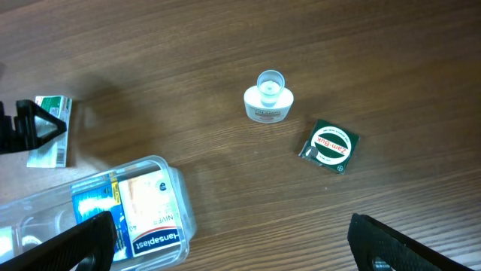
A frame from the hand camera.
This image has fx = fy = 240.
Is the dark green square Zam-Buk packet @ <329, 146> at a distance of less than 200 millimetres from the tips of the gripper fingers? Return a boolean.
false
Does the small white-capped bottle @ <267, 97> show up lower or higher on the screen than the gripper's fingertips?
higher
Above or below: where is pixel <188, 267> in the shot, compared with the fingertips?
below
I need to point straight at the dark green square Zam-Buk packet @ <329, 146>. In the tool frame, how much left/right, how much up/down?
right: 132 millimetres; down: 93 millimetres
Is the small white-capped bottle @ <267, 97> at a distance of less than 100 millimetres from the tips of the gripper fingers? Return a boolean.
false
